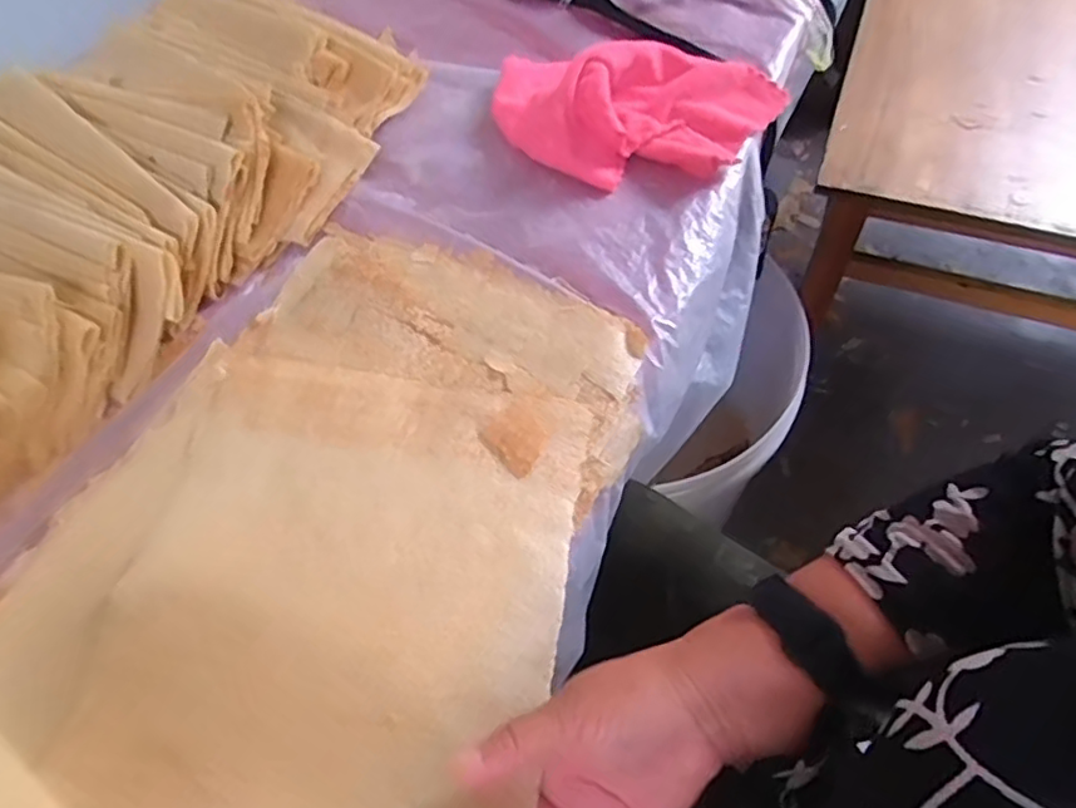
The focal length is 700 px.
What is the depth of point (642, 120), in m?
0.653
